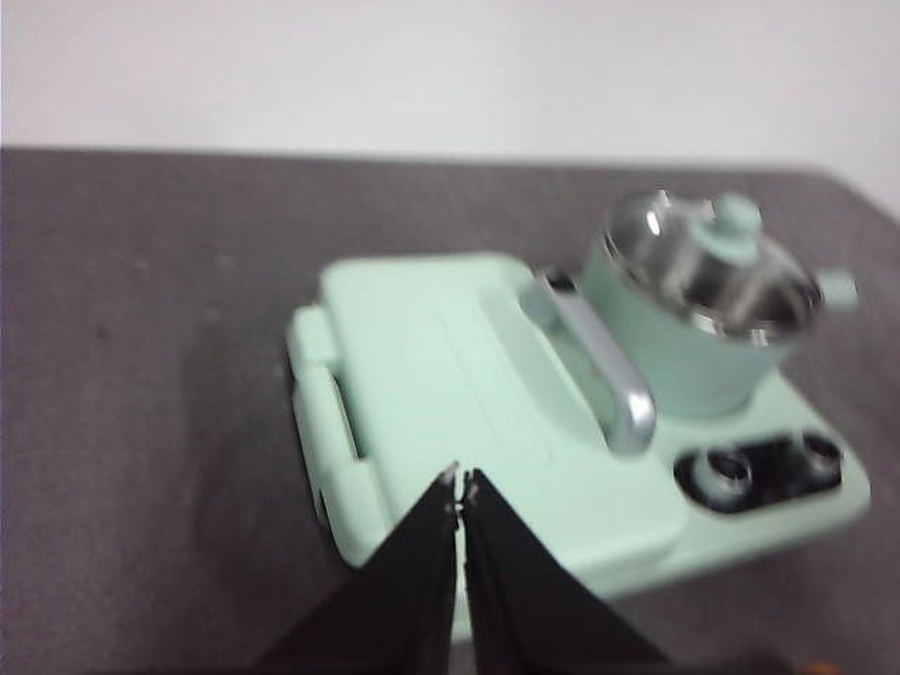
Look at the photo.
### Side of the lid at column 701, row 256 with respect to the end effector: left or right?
Right for the lid at column 701, row 256.

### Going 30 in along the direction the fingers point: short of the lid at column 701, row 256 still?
no

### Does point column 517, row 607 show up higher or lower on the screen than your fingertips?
Point column 517, row 607 is lower in the photo.

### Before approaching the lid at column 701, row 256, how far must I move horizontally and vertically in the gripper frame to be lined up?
It's 6.4 in right and 1.2 in down in the gripper's frame.

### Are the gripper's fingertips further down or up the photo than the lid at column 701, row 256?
The gripper's fingertips are further down in the photo.

